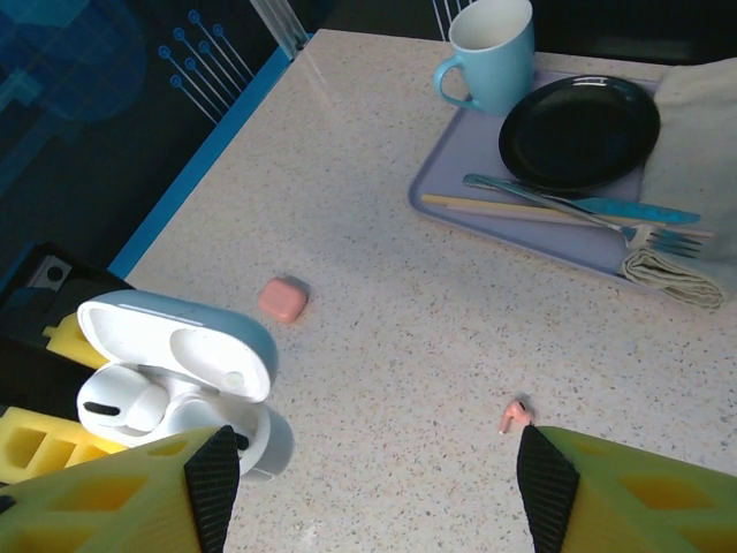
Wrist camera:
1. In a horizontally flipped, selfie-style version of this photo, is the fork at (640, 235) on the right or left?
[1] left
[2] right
[1]
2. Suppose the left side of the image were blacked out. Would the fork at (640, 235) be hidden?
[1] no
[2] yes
[1]
